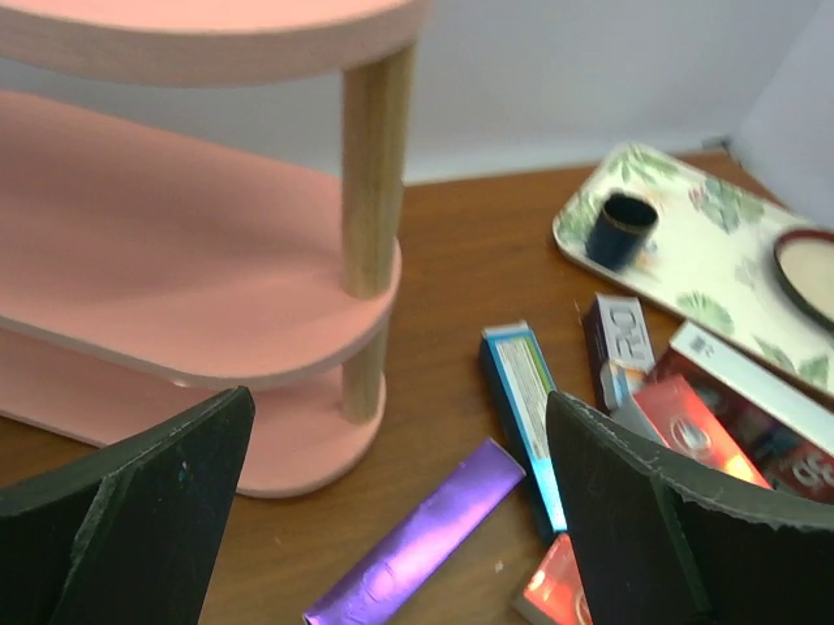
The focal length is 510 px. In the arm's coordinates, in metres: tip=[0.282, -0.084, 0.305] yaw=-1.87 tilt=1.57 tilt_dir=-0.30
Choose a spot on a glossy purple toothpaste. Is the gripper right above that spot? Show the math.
Glossy purple toothpaste: at (366, 598)
Going straight down, the gripper lands at: (371, 601)
Error right in the image ≈ -0.004 m
Error up in the image ≈ 0.002 m
Image right, in the arm's axes = (cos(yaw), sin(yaw)) = (cos(-1.87), sin(-1.87)) = (-0.295, -0.956)
Image up, in the arm's axes = (-sin(yaw), cos(yaw)) = (0.956, -0.295)
Move = error right * image right + error up * image up = -0.004 * (-0.295, -0.956) + 0.002 * (0.956, -0.295) = (0.003, 0.003) m
Goal = tip + move = (0.282, -0.084) + (0.003, 0.003) = (0.285, -0.081) m
Distance to move = sqrt(0.003^2 + 0.003^2) = 0.004 m
Lined up (within 0.02 m)? 0.004 < 0.02, so yes
